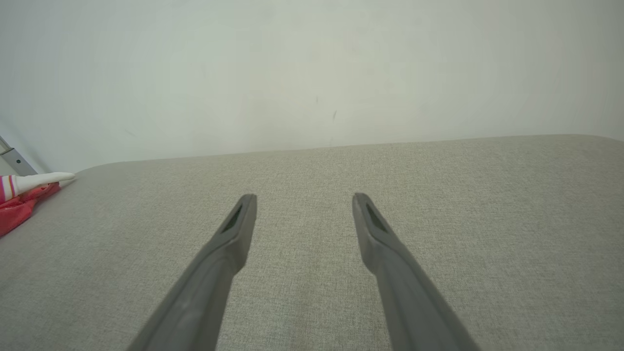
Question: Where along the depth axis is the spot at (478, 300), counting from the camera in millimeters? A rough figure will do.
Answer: Around 157 mm.

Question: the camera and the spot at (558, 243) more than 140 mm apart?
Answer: yes

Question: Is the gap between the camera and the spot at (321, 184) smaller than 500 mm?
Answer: yes

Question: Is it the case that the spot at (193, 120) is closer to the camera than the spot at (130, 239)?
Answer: no

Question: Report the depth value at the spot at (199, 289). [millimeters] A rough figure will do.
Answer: Roughly 63 mm from the viewpoint.

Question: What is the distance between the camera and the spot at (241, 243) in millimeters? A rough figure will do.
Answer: The spot at (241, 243) sits about 83 mm away.

